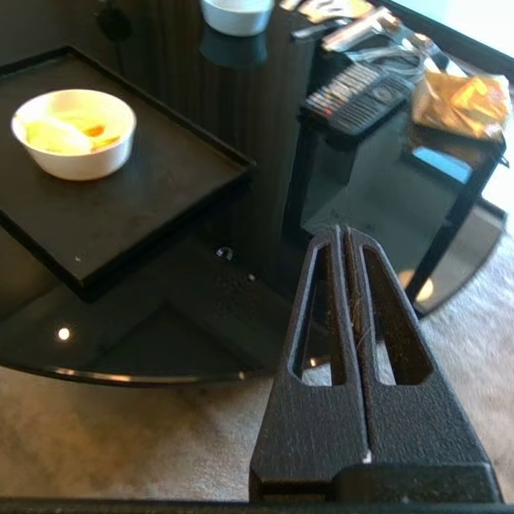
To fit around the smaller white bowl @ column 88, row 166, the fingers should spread 118 millimetres.
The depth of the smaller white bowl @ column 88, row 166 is 483 millimetres.
